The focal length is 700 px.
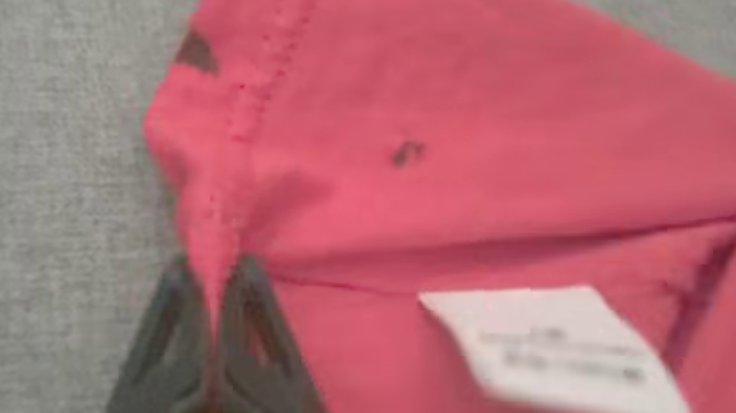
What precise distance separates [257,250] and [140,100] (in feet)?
0.116

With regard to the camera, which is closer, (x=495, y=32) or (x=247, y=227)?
(x=247, y=227)

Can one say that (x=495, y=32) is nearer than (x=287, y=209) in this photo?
No

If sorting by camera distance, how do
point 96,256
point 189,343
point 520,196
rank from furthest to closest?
1. point 520,196
2. point 96,256
3. point 189,343

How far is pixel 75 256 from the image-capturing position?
0.099 meters

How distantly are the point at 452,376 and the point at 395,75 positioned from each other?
0.163ft

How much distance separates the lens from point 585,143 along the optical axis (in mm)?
131

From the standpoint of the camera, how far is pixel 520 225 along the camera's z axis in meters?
0.118

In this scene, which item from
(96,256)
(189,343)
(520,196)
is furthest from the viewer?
(520,196)

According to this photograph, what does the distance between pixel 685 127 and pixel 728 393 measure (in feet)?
0.159

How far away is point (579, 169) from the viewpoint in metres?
0.127

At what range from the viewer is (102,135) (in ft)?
0.358

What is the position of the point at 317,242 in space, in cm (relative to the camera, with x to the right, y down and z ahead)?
(-0.8, 0.5, 10.6)

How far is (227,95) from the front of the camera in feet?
0.368

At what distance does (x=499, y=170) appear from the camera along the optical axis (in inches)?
4.82

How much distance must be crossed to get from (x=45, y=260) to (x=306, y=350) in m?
0.041

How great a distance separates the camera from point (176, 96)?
0.111 meters

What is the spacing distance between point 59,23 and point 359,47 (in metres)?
0.052

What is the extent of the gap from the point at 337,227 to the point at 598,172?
1.88 inches

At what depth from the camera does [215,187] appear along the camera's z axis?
0.100 metres

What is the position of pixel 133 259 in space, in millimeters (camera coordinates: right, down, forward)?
(-36, 8, 103)

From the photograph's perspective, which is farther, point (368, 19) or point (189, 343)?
point (368, 19)

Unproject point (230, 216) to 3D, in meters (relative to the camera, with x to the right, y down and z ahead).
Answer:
(-0.019, 0.001, 0.098)
